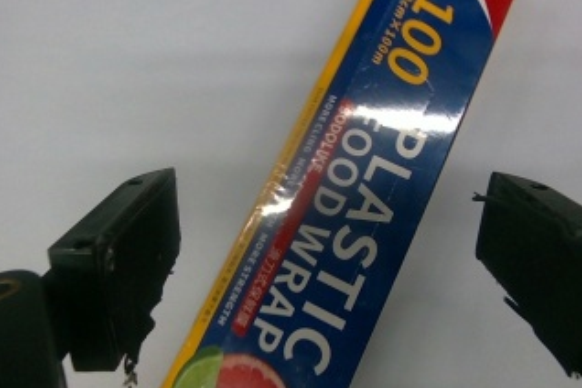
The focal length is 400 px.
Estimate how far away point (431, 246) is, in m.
0.177
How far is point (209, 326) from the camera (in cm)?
12.7
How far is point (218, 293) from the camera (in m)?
0.129
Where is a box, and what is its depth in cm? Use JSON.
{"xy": [284, 324], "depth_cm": 12.4}
